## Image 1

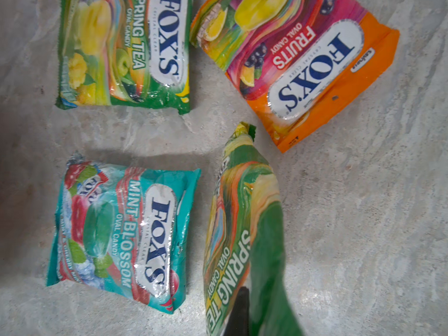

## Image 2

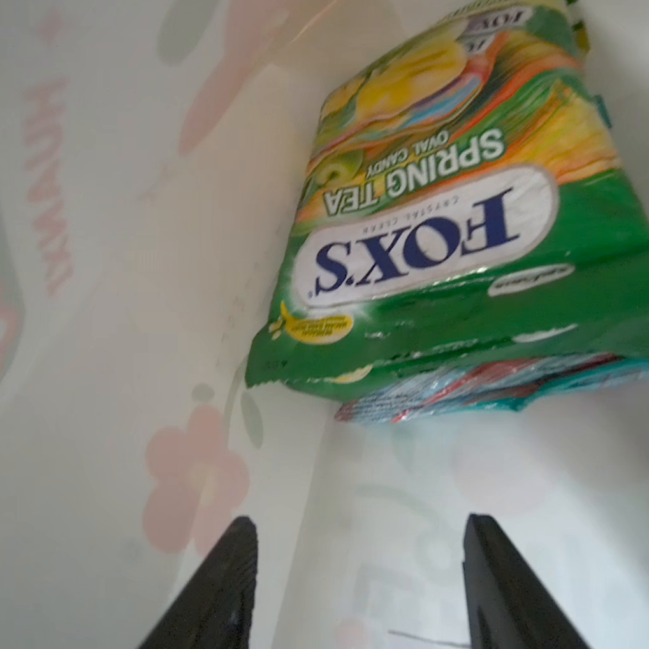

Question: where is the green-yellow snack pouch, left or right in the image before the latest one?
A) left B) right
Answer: A

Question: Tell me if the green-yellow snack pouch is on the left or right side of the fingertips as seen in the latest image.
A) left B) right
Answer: B

